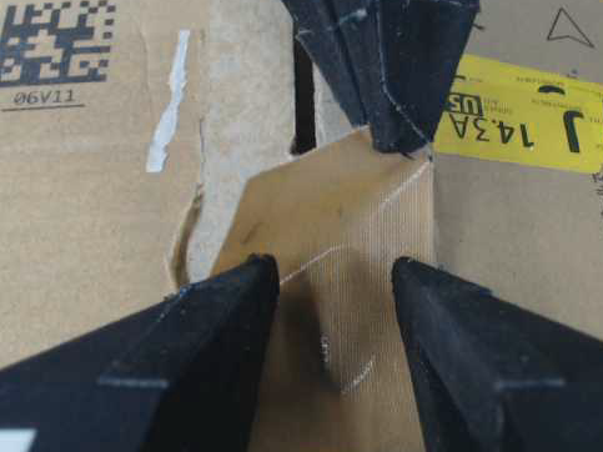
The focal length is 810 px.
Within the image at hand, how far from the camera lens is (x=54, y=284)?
0.179 meters

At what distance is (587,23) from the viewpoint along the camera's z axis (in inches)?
9.20

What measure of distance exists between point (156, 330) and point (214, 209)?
7.0 cm

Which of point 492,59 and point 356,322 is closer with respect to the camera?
point 356,322

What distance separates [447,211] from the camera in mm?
188

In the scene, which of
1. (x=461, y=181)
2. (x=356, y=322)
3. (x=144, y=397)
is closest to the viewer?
(x=144, y=397)

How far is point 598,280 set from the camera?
0.608ft

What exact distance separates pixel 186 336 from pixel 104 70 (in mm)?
115

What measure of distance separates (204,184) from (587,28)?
0.403 feet

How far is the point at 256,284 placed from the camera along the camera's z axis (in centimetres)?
14.4

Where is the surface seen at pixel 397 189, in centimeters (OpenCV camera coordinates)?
(2.0, -0.8, 17.0)

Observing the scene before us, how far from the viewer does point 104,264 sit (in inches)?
7.12

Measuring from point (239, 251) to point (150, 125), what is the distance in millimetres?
48

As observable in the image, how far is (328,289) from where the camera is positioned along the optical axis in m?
0.166

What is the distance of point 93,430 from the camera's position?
0.290ft

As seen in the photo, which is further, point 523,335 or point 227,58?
point 227,58

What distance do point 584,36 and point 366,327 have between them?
4.74 inches

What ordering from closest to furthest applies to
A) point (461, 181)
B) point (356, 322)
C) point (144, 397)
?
point (144, 397) < point (356, 322) < point (461, 181)

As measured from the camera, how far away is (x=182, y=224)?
0.185 m

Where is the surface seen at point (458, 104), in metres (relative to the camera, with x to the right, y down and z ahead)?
(0.040, -0.031, 0.206)

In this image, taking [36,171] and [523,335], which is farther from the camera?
[36,171]

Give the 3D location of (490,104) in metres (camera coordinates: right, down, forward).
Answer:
(0.049, -0.031, 0.208)

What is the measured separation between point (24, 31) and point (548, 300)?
15.2cm
